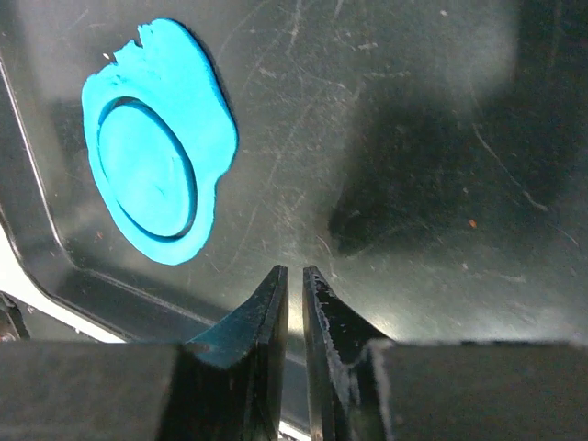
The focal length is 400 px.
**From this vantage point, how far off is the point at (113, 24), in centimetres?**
It's about 17.1 cm away.

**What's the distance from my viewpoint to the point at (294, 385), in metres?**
The camera is 0.181 m from the point at (294, 385).

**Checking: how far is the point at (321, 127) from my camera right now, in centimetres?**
I'd say 13.7 cm.

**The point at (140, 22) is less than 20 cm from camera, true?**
yes

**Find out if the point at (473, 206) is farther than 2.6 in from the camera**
yes

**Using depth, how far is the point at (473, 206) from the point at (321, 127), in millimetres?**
It's about 56 mm.

